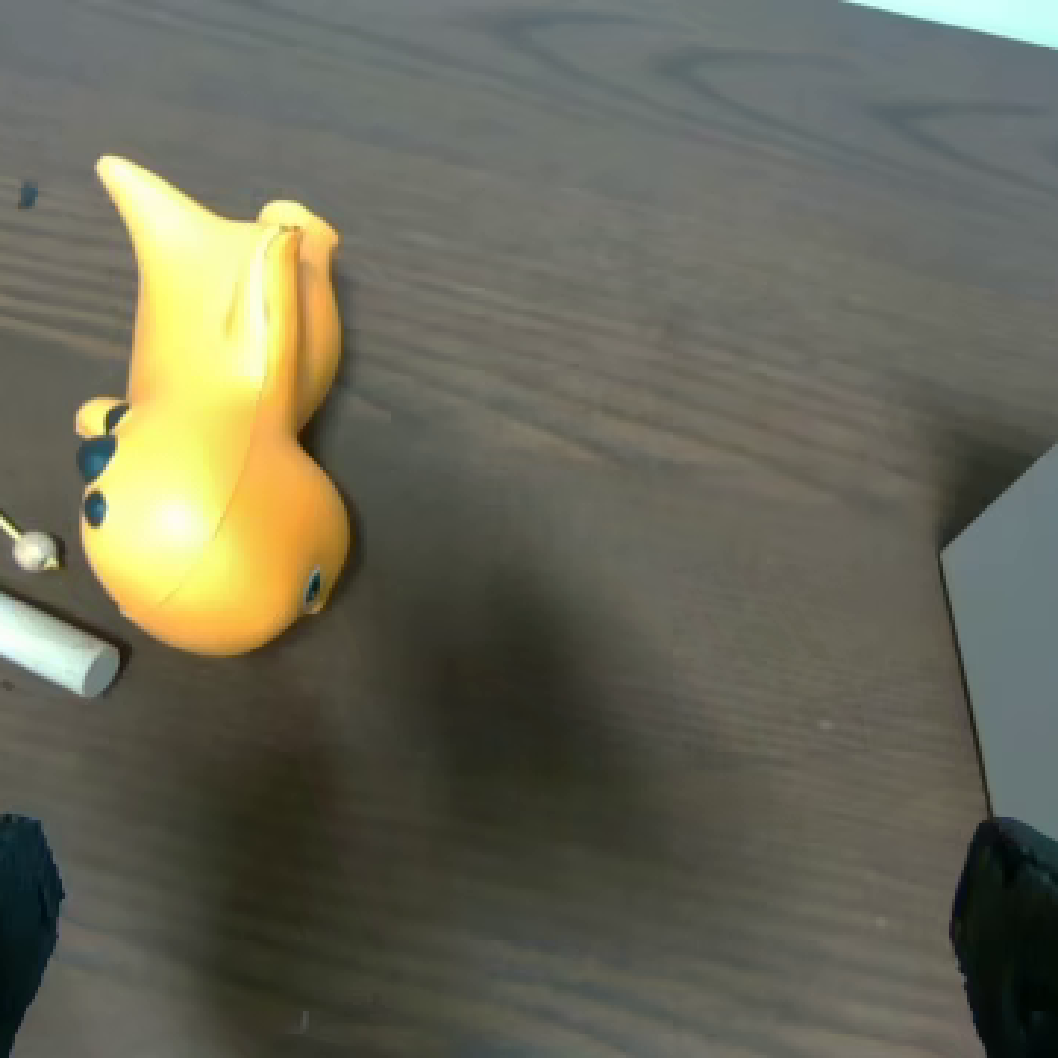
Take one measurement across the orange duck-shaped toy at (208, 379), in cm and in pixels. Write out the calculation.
True span ≈ 12.6 cm
Opposite edges: (201, 206), (220, 652)
Apparent span = √((220 - 201)² + (652 - 206)²) = 446 px
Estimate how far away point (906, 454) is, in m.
0.350
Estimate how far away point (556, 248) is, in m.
0.379
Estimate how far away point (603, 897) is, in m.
0.253
